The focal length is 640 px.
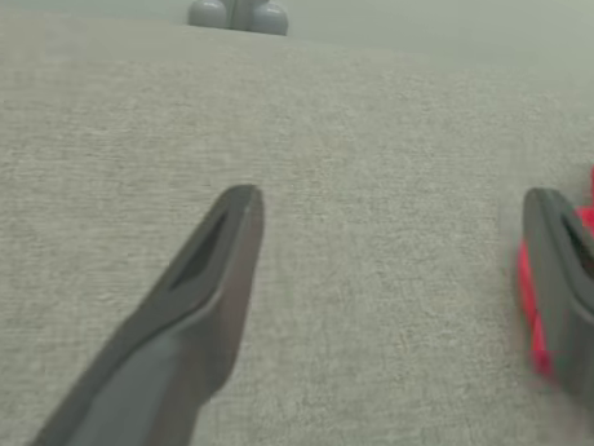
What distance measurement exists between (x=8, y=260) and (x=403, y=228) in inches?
5.70

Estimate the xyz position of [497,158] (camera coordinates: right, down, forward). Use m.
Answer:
(0.104, -0.033, 0.315)

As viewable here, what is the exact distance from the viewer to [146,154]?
26.8 cm

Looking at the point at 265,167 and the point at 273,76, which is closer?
the point at 265,167

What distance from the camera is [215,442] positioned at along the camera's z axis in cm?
18.7

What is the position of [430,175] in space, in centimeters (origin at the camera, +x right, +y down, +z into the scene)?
(6.3, -2.3, 29.4)

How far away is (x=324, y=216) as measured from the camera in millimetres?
259

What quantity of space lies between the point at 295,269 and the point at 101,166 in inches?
3.50

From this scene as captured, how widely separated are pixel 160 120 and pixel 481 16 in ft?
1.902

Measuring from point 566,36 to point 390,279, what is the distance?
69.5 cm

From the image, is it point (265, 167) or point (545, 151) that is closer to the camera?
point (265, 167)

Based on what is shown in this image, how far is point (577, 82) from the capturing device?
1.400 ft

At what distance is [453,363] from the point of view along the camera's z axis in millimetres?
217

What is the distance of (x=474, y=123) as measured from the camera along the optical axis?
341mm

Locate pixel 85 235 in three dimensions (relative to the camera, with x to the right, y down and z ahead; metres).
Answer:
(-0.073, 0.004, 0.232)

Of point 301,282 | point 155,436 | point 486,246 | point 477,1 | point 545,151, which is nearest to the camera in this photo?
point 155,436

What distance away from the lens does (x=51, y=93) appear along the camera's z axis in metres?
0.290

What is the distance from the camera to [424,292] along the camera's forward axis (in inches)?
9.37

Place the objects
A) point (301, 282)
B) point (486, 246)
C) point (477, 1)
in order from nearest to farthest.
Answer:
point (301, 282) → point (486, 246) → point (477, 1)

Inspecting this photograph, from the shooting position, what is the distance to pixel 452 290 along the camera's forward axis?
241mm

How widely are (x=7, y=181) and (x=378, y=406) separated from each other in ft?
0.514

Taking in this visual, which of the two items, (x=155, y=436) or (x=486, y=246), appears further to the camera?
(x=486, y=246)

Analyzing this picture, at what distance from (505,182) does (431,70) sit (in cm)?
12.0
